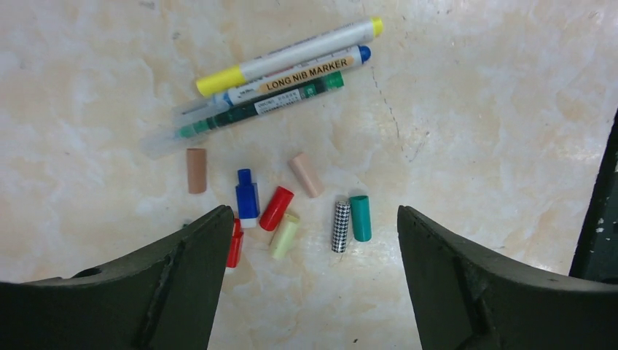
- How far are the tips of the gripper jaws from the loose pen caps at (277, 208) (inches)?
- I'd put it at 2.8 inches.
